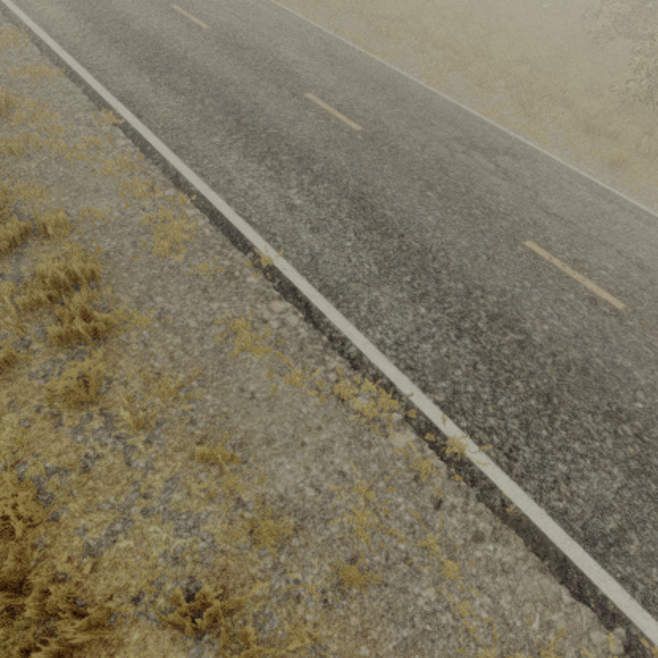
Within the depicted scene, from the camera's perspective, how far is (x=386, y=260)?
7.13 m

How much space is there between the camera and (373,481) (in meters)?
5.01

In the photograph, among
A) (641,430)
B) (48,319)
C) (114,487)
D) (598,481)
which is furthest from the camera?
(48,319)

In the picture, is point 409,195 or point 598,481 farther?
point 409,195

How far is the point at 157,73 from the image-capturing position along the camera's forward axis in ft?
34.4

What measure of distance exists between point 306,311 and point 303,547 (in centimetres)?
288

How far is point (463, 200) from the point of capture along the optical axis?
27.9 feet

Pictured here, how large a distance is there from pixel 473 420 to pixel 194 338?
3.30 meters

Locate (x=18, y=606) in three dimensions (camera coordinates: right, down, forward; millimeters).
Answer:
(-2312, 2075, 4030)

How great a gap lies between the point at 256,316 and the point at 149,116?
520cm

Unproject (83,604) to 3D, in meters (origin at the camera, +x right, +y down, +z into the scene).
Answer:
(-1.86, 2.11, 4.08)

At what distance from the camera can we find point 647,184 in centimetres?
1072

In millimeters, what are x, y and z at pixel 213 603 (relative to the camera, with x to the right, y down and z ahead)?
(-842, 2031, 3890)

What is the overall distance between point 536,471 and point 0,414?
17.4 feet

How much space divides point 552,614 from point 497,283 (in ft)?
13.7

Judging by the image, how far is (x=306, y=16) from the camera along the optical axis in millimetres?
15033

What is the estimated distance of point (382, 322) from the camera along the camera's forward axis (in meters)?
6.32

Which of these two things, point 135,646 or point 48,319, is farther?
point 48,319

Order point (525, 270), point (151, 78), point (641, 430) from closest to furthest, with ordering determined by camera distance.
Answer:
point (641, 430) < point (525, 270) < point (151, 78)

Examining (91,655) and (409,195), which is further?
(409,195)

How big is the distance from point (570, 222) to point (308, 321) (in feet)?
17.2

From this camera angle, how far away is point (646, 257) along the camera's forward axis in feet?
26.6

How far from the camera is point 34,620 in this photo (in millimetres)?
4035
